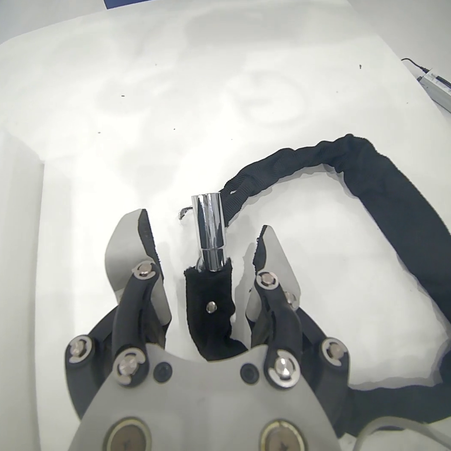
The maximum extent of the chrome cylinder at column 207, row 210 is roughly 48 mm.
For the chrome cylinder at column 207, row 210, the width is 17 mm.
